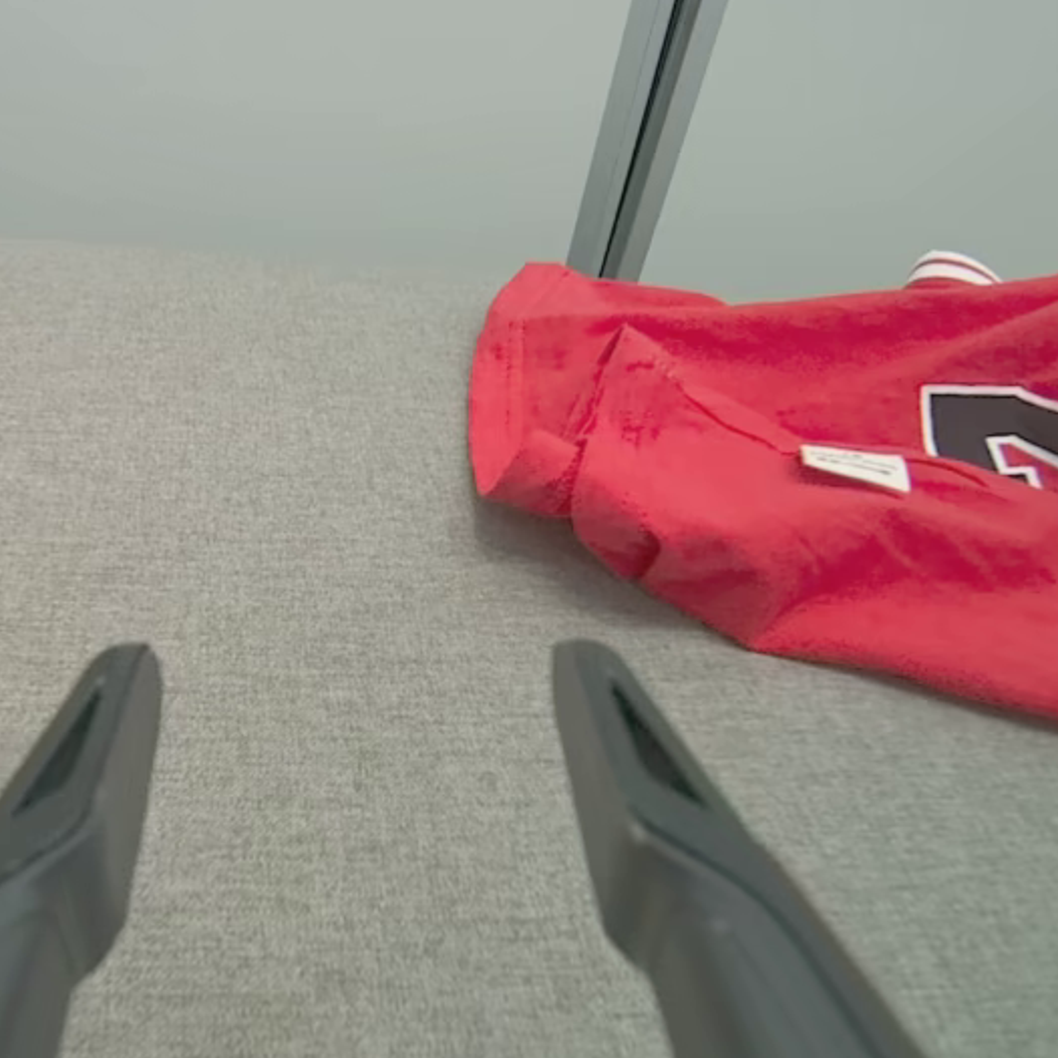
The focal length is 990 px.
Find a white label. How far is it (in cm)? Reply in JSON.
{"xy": [867, 467], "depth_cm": 25.3}
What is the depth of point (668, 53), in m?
0.679
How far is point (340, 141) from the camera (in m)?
0.673
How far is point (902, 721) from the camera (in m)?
0.227
